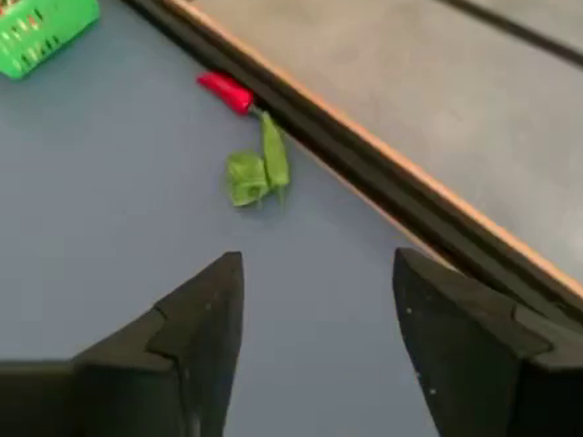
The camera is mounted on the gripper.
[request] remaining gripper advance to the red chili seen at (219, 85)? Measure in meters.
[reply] Around 0.208 meters to go.
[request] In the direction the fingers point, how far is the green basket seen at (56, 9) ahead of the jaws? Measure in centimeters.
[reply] It's 25.6 centimeters.
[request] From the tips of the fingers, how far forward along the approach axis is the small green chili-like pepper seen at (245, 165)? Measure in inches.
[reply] The small green chili-like pepper seen at (245, 165) is 5.7 inches ahead.
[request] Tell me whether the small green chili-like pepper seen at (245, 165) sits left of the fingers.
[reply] yes
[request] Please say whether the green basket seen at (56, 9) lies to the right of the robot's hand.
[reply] no
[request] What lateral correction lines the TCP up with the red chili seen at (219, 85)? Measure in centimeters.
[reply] For the red chili seen at (219, 85): 4.9 centimeters left.
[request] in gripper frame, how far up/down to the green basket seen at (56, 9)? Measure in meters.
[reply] The gripper's vertical error to the green basket seen at (56, 9), expressed in its own frame, is 0.076 meters up.
